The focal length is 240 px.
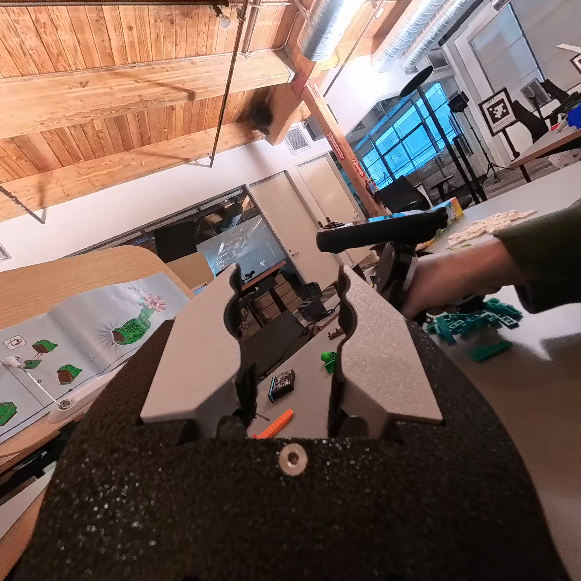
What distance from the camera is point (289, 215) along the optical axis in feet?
15.549

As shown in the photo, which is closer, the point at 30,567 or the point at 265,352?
the point at 30,567

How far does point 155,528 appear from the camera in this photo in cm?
4.1

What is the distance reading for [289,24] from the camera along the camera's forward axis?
3184mm

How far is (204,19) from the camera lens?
8.385 feet

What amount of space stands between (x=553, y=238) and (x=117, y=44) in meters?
3.641

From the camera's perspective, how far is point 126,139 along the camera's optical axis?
3367mm

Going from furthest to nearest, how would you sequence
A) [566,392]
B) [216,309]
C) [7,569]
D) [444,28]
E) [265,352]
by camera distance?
[444,28], [265,352], [7,569], [566,392], [216,309]

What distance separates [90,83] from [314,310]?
3359 millimetres

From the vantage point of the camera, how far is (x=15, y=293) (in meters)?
0.342

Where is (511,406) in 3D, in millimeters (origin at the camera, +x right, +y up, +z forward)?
(158, -83, 174)

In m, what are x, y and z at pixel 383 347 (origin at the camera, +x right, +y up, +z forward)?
(0.031, -0.019, 0.081)

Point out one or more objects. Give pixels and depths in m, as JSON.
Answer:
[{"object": "instruction booklet", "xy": [94, 330], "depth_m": 0.354}]

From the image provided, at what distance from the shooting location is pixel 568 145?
1.344 metres

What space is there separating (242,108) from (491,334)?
5.094 m

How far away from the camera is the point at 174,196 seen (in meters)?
3.840

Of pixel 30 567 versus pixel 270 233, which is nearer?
pixel 30 567

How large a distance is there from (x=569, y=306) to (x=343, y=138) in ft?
13.850
